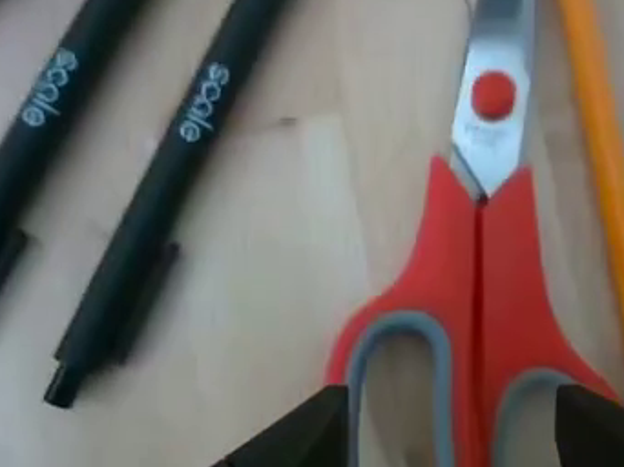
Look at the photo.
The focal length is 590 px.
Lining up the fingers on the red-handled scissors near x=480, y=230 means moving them 8 millimetres right and 26 millimetres up.
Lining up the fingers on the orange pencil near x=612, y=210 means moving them 39 millimetres right and 30 millimetres up.
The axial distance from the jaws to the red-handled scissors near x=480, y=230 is 34 millimetres.
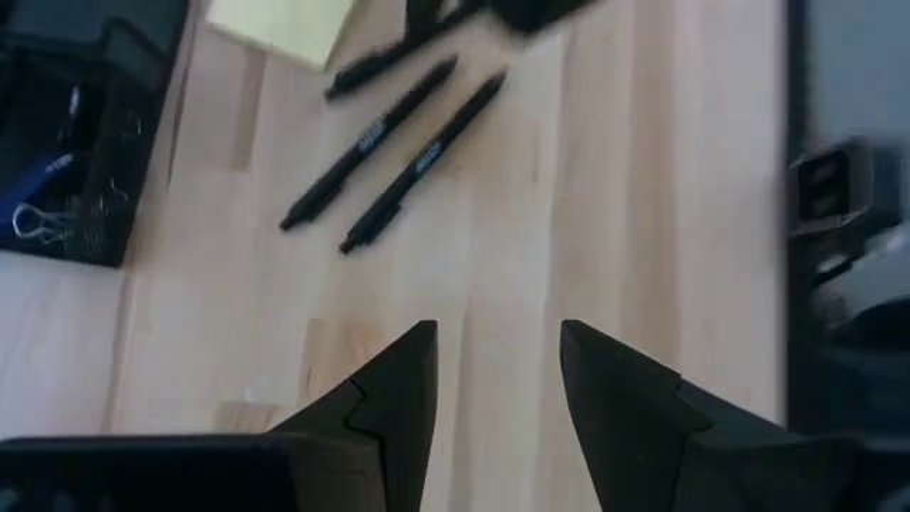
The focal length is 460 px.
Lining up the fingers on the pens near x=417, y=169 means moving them 35 millimetres left and 14 millimetres up.
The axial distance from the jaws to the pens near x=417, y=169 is 168 millimetres.
